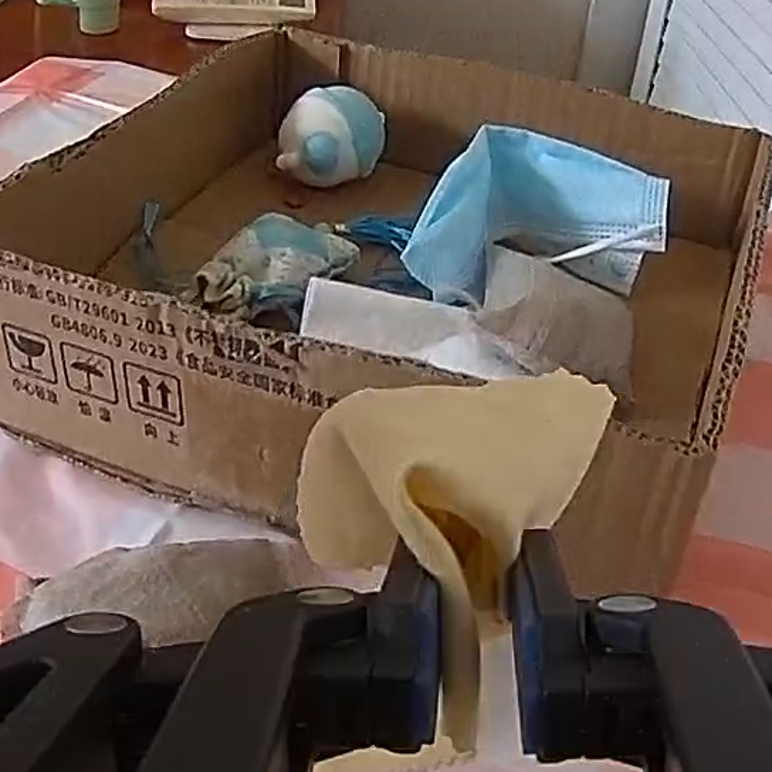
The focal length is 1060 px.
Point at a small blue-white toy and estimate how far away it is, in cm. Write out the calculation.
Pixel: (335, 131)
Endpoints: (278, 131), (383, 140)
Size in the image = √((383 - 278)² + (140 - 131)²) = 105 px
Real size ≈ 4.8 cm
Depth = focal length · real size / size in the image = 1060 · 4.8 / 105 = 48.5 cm
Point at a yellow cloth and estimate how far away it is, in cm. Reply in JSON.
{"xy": [453, 471], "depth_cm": 13.8}
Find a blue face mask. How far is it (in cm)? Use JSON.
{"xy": [524, 189], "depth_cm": 44.6}
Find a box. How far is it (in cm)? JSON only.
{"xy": [200, 407], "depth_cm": 30.9}
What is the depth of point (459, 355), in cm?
37.2
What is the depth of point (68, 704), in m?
0.072
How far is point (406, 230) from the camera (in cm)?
45.4
